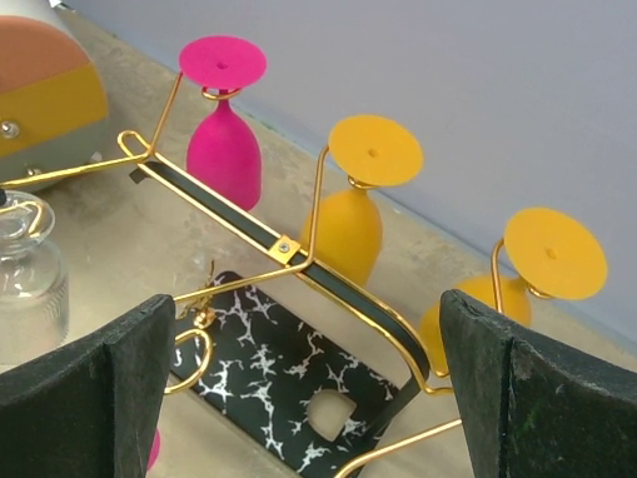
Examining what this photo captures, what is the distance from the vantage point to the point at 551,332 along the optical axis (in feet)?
2.109

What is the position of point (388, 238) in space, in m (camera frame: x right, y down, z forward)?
(0.097, -0.001, 0.689)

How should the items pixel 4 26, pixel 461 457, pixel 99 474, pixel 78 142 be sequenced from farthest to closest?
1. pixel 78 142
2. pixel 461 457
3. pixel 4 26
4. pixel 99 474

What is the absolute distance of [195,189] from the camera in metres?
0.351

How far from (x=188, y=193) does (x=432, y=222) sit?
45.6cm

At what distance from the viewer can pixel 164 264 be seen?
0.624 metres

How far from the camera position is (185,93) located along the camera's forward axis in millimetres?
796

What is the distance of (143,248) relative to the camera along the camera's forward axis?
63.3 cm

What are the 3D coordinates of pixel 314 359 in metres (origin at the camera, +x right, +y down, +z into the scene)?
(-0.005, 0.139, 0.562)

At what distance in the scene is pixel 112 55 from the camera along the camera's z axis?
0.825m

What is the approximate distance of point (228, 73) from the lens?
0.420 metres

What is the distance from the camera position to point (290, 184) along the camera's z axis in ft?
2.360

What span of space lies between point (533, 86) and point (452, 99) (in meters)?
0.093

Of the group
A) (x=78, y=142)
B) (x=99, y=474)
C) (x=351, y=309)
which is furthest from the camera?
(x=78, y=142)

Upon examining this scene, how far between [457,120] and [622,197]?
0.200m

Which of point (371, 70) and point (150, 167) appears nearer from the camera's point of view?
point (150, 167)

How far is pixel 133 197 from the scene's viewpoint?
67.3cm

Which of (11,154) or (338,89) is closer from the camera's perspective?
(11,154)

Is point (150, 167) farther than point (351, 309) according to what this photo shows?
Yes

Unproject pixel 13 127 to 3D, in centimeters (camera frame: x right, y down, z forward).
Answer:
(-34.1, -12.5, 53.8)

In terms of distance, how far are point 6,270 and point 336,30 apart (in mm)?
465

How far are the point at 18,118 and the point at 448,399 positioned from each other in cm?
59.0

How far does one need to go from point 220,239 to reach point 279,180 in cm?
13.1
